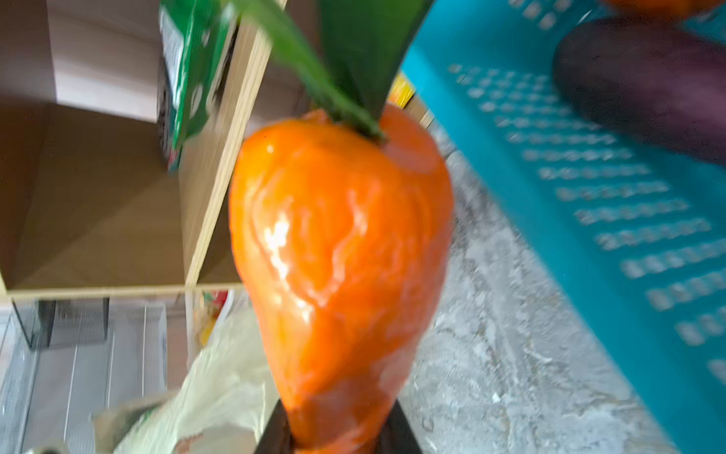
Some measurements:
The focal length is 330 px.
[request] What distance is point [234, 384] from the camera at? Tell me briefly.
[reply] Depth: 23.8 cm.
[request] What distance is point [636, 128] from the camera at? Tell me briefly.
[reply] Depth: 15.9 cm.
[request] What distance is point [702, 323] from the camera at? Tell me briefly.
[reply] Depth: 11.1 cm.
